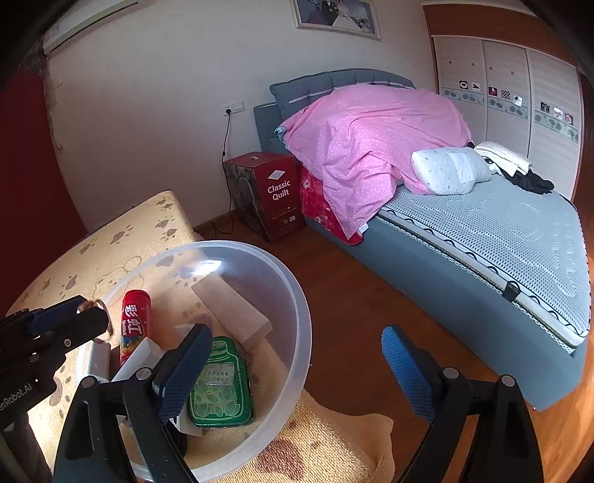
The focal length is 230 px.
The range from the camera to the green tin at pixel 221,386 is 4.9 in.
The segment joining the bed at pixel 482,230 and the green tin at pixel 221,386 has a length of 39.1 in.
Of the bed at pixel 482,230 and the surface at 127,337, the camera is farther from the bed at pixel 482,230.
